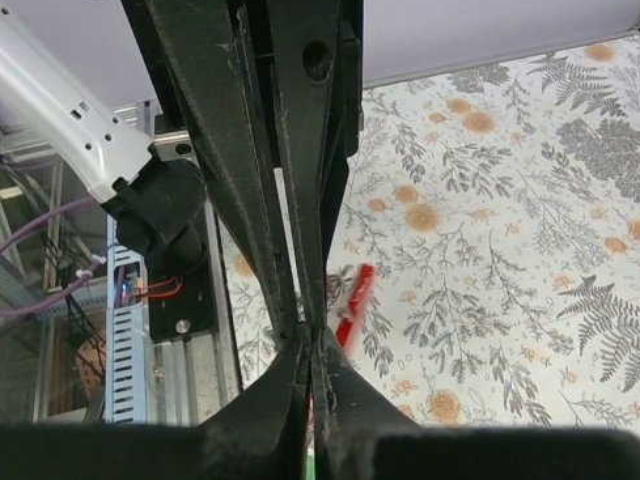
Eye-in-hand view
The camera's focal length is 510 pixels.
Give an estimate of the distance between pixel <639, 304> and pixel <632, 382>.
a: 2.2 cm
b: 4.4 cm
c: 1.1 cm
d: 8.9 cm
d: 8.9 cm
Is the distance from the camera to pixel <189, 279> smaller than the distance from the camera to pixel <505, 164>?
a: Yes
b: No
a: Yes
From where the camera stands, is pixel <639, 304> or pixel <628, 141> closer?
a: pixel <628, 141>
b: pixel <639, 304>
b: pixel <639, 304>
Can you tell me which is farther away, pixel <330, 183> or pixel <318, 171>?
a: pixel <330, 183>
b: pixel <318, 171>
a: pixel <330, 183>
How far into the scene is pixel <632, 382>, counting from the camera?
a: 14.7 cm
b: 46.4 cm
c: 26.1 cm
b: 46.4 cm
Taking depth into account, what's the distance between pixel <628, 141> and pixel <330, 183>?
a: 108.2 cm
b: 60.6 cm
b: 60.6 cm
